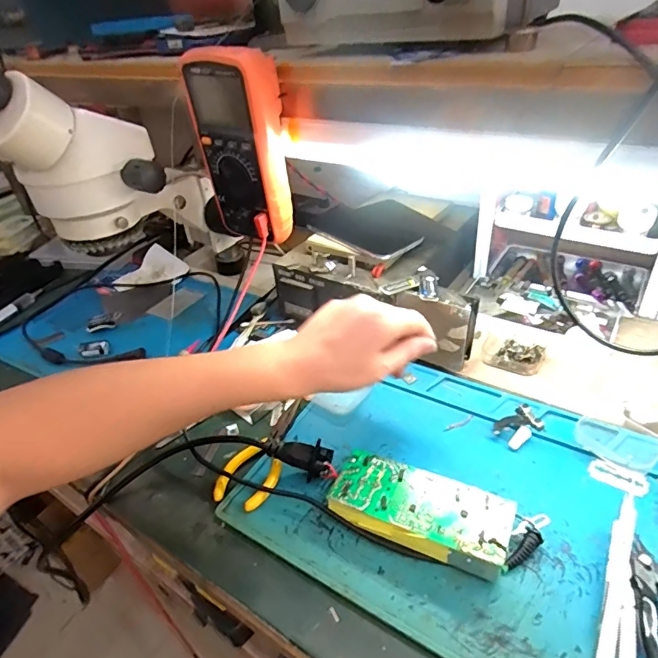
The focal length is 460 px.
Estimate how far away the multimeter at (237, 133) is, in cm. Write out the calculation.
Edges: (232, 46), (272, 243)
Physical span ~ 20.1 cm
Span in the image = sqrt((272 - 232)**2 + (243 - 46)**2) = 201 px
Distance = focal length * physical span / span in the image = 460 * 20.1 / 201 = 46.0 cm
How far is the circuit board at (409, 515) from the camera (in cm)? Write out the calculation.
Edges: (334, 480), (509, 546)
Physical span ~ 14.6 cm
Span in the image = sqrt((509 - 334)**2 + (546 - 480)**2) = 187 px
Distance = focal length * physical span / span in the image = 460 * 14.6 / 187 = 35.9 cm
